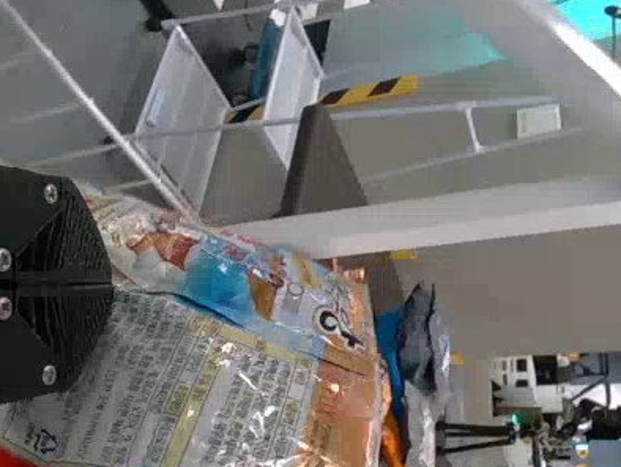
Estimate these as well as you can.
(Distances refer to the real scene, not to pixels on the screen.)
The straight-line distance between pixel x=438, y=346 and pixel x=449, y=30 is 1.1m.
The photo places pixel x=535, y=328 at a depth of 2.0m.
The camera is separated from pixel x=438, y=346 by 1.5m.
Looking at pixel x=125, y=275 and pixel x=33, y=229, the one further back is pixel x=125, y=275.
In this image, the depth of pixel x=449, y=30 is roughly 2.1m.
